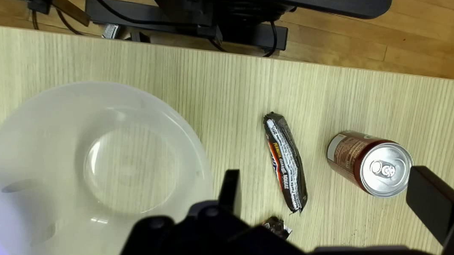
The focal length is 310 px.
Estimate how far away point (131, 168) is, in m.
0.369
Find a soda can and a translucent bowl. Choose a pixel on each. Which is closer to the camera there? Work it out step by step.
Soda can: pixel (368, 158), depth ≈ 29.5 cm
Translucent bowl: pixel (99, 162), depth ≈ 36.4 cm
Comparison: 29.5 < 36.4
Answer: soda can
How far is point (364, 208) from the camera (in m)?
0.414
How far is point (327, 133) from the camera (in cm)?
39.2
